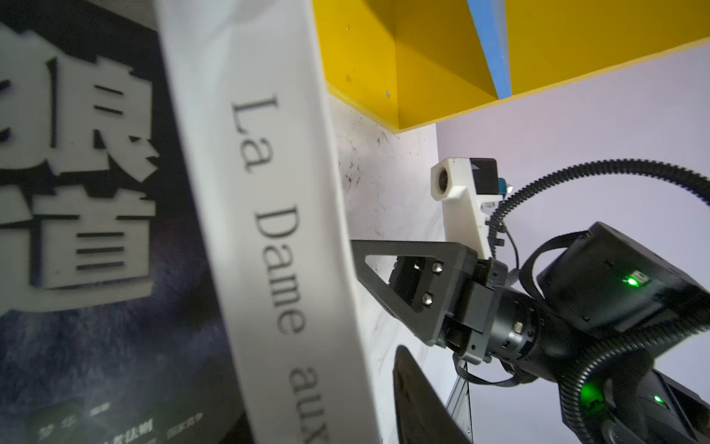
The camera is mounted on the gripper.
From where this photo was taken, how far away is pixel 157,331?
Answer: About 11 centimetres
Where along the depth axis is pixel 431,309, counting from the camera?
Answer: About 16 centimetres
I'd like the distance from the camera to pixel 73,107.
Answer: About 10 centimetres
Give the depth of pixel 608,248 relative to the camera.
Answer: About 16 centimetres
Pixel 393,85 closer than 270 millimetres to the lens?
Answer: Nope
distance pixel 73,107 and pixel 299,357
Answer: About 12 centimetres
